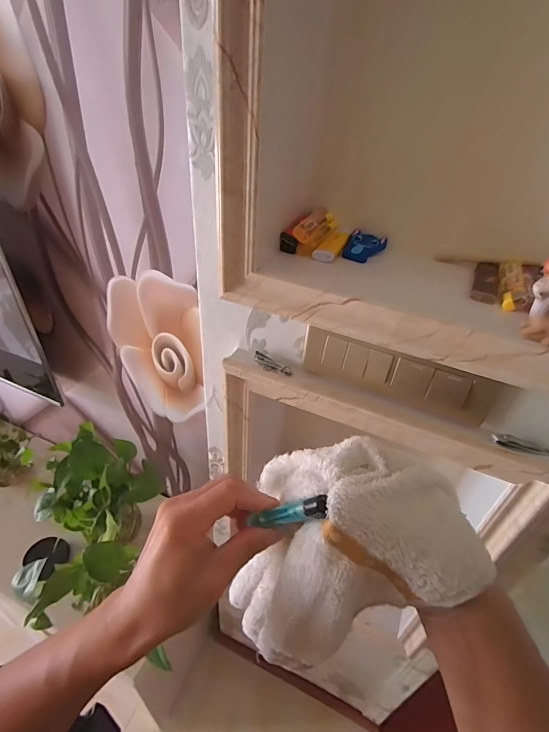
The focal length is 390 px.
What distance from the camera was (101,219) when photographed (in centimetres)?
61.5

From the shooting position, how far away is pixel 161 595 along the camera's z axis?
9.55 inches

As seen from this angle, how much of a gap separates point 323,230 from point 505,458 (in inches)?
11.92

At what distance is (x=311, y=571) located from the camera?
0.760 ft

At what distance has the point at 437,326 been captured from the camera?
343 mm

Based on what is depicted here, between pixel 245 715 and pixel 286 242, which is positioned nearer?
pixel 286 242

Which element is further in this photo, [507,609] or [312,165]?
[312,165]

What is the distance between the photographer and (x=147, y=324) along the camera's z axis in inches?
28.18

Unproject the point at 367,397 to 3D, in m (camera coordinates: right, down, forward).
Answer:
(0.104, 0.036, 0.437)

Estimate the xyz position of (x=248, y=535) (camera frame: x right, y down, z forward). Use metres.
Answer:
(-0.018, 0.116, 0.267)

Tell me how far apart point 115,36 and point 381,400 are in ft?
1.701

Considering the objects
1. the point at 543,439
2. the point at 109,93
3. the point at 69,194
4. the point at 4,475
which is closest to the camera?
the point at 543,439

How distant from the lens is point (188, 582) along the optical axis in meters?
0.245

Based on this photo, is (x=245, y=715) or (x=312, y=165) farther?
(x=245, y=715)

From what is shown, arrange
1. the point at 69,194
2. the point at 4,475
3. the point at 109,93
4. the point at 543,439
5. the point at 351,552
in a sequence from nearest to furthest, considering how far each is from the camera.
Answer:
the point at 351,552
the point at 543,439
the point at 109,93
the point at 69,194
the point at 4,475

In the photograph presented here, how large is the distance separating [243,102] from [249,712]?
4.443 ft

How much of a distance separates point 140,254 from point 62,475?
0.458m

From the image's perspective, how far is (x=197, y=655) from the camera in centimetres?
109.4

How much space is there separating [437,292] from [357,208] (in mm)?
139

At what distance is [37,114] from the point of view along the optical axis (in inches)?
21.76

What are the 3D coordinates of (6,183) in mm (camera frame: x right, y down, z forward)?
(-451, -308, 656)

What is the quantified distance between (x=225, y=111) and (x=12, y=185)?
21.32 inches

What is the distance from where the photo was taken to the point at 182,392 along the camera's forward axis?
775 mm
